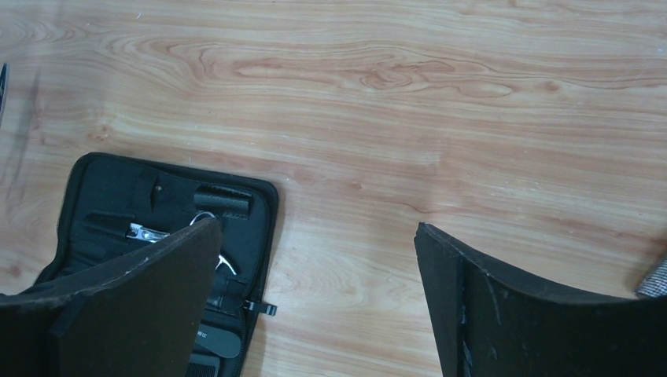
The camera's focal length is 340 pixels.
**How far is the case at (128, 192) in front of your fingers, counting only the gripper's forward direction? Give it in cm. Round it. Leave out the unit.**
12

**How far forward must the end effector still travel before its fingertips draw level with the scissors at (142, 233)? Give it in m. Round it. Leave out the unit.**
0.09

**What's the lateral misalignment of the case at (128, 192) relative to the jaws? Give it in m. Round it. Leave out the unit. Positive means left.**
0.19

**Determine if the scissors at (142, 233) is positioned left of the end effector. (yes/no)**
yes

